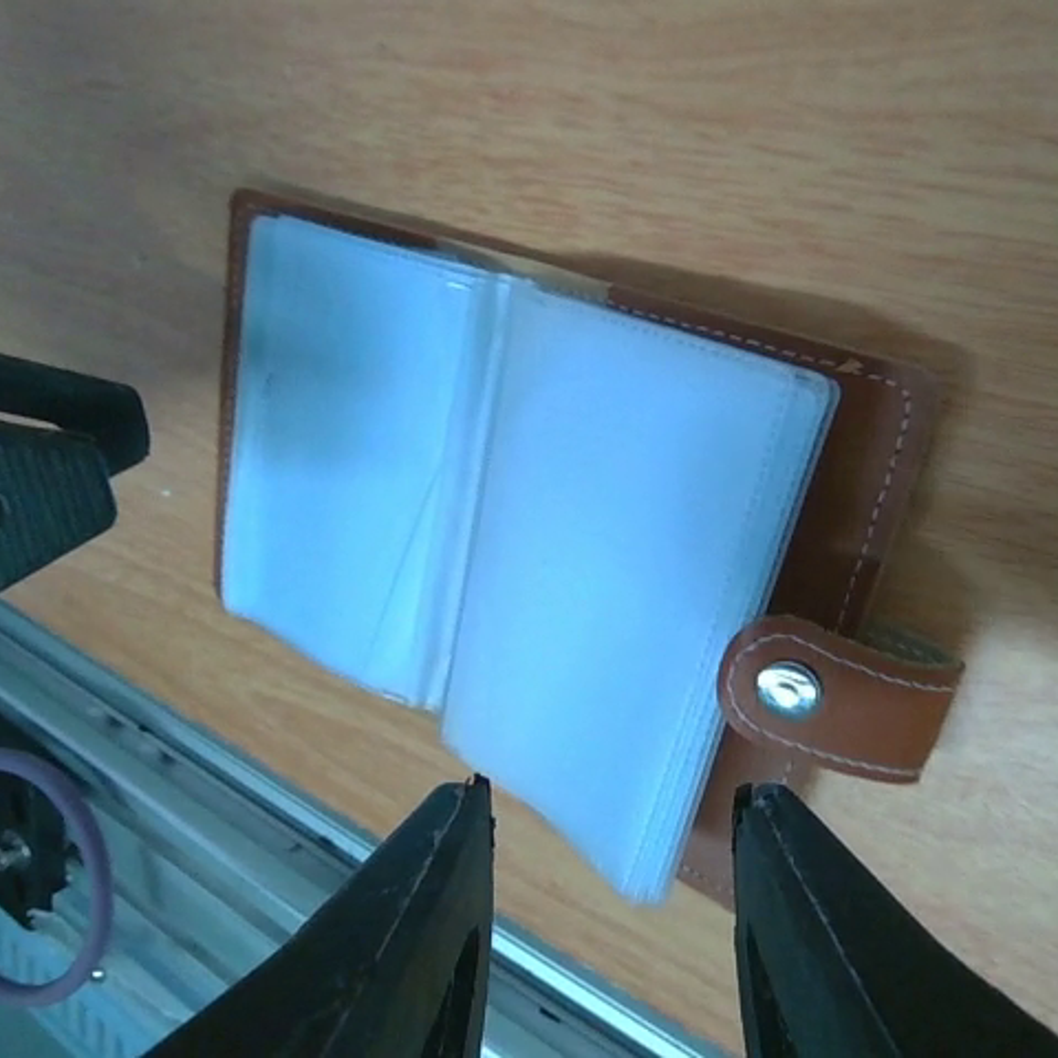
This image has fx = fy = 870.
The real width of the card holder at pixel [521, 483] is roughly 9.6 centimeters.
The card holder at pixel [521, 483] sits 15.7 centimeters from the camera.
